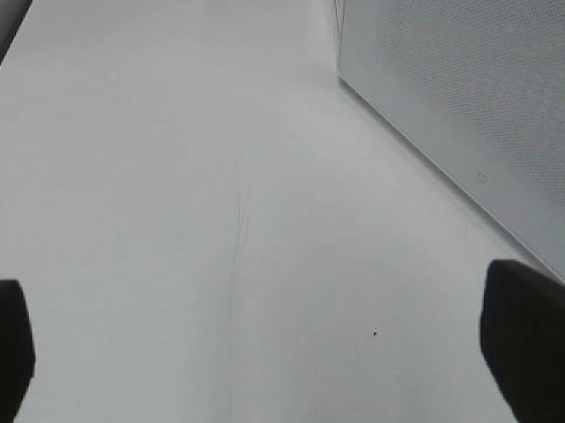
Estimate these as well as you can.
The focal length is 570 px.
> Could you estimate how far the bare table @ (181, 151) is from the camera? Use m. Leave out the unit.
0.492
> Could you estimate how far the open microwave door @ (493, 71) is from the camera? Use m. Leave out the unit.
0.368
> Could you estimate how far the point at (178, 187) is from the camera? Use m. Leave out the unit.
0.468
